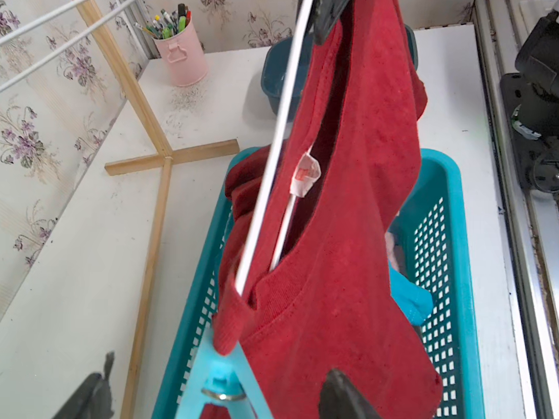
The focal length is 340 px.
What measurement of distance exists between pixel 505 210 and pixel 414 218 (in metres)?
0.14

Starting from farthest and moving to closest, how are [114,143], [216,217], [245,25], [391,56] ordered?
[245,25]
[114,143]
[216,217]
[391,56]

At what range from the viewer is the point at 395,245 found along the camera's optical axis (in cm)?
48.2

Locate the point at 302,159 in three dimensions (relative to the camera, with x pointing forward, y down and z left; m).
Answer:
(0.153, -0.020, -0.008)

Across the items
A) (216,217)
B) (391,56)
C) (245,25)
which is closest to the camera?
(391,56)

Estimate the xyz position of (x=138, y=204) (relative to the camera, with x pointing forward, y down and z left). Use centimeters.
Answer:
(59.2, -0.8, 25.9)

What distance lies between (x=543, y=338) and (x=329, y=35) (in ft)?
1.29

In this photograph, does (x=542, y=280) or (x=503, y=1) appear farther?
(x=503, y=1)

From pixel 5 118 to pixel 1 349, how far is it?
36.5cm

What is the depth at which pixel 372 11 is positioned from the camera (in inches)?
7.80

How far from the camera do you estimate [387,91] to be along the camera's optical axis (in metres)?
0.22

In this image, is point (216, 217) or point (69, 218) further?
point (69, 218)

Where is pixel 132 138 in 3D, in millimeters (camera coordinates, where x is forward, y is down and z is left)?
(690, -143, 319)

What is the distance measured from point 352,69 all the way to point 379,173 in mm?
71

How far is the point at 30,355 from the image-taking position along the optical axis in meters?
0.47

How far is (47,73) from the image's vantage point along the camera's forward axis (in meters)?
0.60

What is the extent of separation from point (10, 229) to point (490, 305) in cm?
72.1

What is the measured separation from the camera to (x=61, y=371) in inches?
17.81

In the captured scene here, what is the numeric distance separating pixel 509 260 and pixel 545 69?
0.687ft

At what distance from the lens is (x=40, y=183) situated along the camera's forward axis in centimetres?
59.9

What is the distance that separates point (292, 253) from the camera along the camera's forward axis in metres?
0.15

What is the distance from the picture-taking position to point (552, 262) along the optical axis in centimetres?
45.4

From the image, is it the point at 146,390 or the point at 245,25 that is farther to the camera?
the point at 245,25
